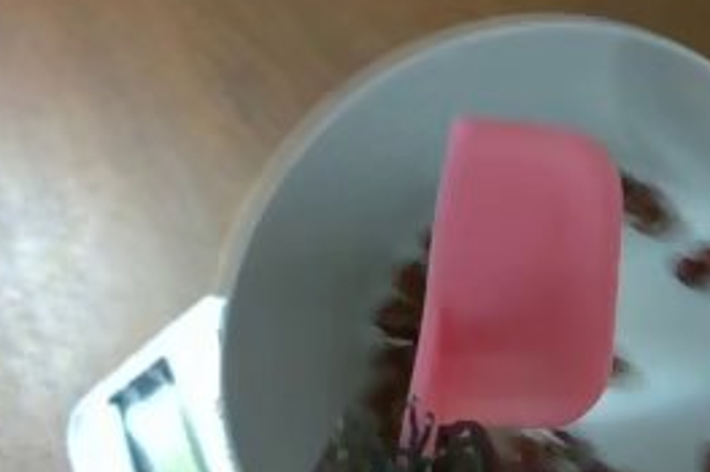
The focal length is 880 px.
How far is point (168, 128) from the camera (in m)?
0.333
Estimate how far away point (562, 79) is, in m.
0.190
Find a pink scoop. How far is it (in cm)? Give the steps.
Position in the image: (516, 346)
Endpoints: (504, 425), (545, 129)
Apparent span = sqrt((545 - 504)^2 + (425 - 129)^2) = 299 px
Actual span ≈ 3.8 cm
Depth = focal length * actual span / apparent span = 880 * 3.8 / 299 = 11.2 cm
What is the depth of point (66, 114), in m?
0.358
